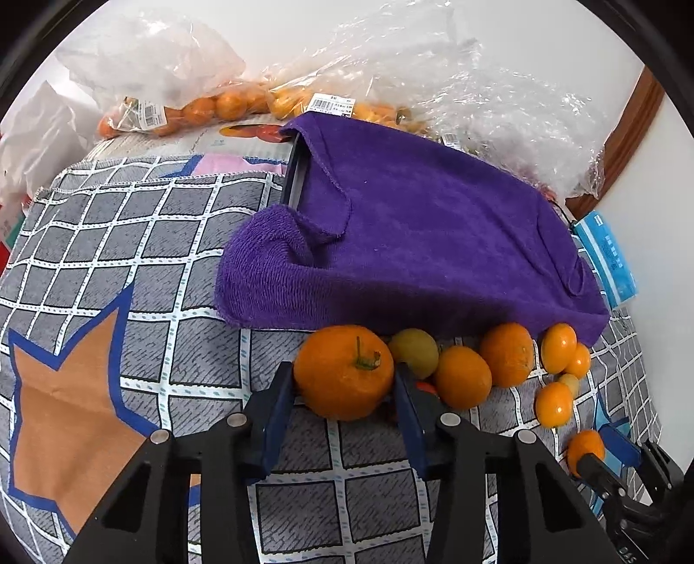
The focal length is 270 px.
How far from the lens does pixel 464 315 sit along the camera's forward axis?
137mm

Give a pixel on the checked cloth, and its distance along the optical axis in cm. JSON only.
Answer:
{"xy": [130, 243], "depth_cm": 13.6}

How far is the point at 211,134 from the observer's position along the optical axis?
0.718 ft

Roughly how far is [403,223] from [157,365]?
189mm

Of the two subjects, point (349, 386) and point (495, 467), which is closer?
point (495, 467)

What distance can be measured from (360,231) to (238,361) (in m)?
0.12

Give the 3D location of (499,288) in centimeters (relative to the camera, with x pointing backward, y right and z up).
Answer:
(-18.9, 12.8, 1.0)

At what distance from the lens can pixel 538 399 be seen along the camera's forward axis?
0.14 metres

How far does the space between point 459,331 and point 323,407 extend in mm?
94

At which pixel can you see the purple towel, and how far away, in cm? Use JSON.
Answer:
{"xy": [425, 234], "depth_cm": 19.7}

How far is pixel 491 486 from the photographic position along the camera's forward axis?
109 mm

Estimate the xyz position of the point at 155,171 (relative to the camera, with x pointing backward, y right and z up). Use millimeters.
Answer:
(-175, -167, 117)

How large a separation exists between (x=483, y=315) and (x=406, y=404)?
0.278 ft

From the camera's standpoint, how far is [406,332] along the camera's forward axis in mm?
131

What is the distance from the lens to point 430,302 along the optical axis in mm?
128

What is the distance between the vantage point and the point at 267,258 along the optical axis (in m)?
0.11

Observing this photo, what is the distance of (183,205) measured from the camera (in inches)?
6.34

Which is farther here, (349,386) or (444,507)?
(349,386)

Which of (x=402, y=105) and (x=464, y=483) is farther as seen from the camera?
(x=402, y=105)
